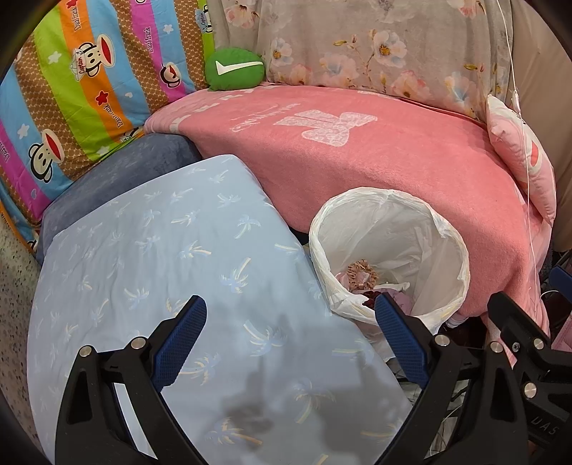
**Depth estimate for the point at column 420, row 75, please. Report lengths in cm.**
Around 60.2 cm.

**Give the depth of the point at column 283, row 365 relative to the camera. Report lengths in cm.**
Roughly 19.9 cm.

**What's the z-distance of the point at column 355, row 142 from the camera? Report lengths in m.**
0.443 m from the camera.

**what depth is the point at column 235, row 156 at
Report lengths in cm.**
About 52.9 cm.

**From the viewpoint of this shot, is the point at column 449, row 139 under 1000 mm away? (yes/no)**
yes

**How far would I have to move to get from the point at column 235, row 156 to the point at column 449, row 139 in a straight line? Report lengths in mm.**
Roughly 606 mm.

